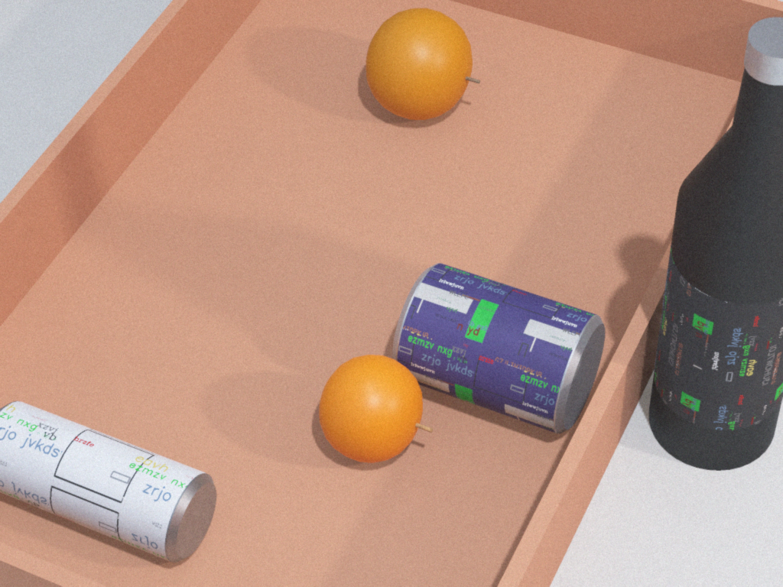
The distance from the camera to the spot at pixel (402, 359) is 105.2 cm.
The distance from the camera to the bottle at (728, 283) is 92.8 cm.
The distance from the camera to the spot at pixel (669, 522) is 102.7 cm.
